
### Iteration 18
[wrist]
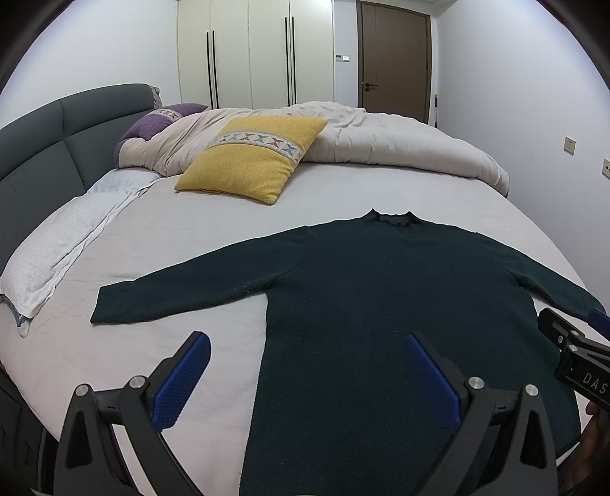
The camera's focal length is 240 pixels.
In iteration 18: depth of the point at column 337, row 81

1.953 m


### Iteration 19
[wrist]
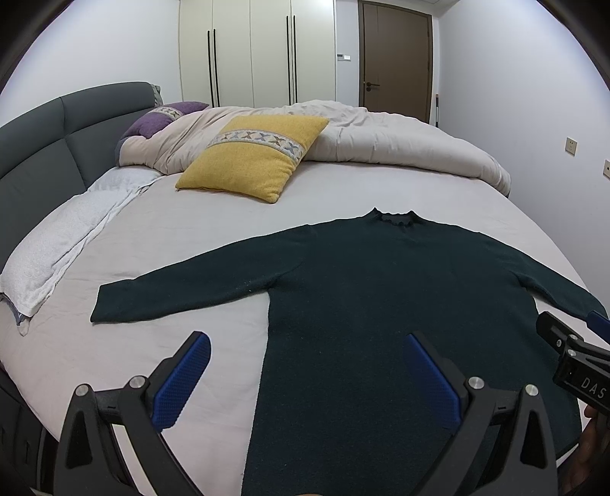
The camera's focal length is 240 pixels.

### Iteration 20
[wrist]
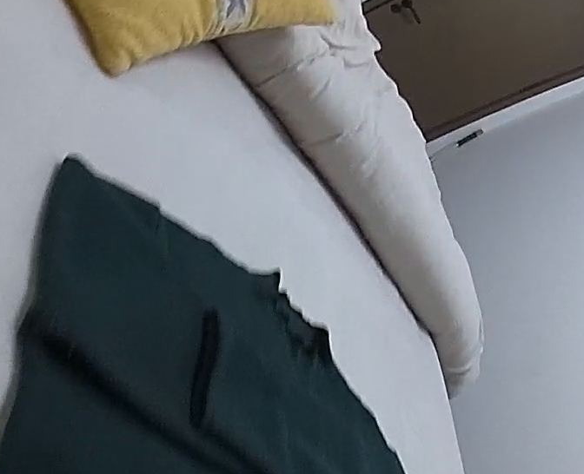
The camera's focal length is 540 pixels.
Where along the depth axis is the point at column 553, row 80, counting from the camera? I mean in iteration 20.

2.739 m

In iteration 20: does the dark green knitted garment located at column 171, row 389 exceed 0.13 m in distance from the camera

yes


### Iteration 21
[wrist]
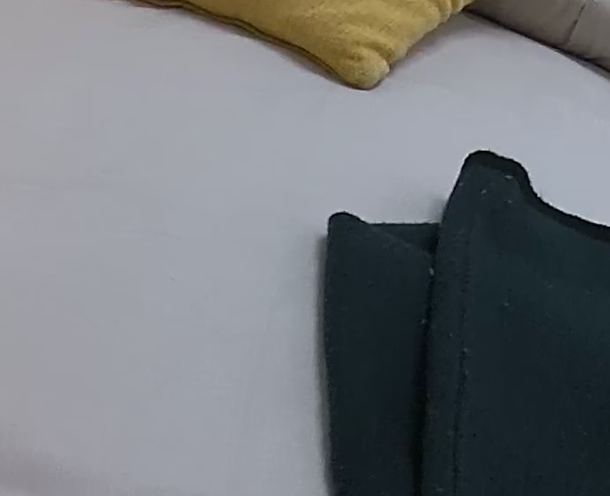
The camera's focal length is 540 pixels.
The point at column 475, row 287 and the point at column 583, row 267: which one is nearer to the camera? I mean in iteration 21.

the point at column 475, row 287

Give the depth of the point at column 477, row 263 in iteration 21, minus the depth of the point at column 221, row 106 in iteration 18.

-1.867 m

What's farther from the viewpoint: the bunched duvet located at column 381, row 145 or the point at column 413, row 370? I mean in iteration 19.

the bunched duvet located at column 381, row 145

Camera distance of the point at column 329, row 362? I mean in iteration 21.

0.149 m

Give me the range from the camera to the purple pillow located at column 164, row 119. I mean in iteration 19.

0.831 m

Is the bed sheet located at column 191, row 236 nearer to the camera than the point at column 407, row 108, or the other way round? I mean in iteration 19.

the bed sheet located at column 191, row 236

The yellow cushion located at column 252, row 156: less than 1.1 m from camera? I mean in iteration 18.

yes

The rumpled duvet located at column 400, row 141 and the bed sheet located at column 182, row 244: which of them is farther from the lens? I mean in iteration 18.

the rumpled duvet

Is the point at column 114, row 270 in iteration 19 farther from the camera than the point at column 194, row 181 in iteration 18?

no

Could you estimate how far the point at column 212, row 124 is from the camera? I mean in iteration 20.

0.608 m

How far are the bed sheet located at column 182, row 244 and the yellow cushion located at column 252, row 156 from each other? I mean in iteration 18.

0.325 m

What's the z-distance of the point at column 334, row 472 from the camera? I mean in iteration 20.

0.413 m

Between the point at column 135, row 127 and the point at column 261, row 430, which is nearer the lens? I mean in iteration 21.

the point at column 261, row 430

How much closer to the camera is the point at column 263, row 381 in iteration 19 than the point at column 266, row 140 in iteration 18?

0.398 m

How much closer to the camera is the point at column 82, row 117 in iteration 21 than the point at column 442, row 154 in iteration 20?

2.708 m

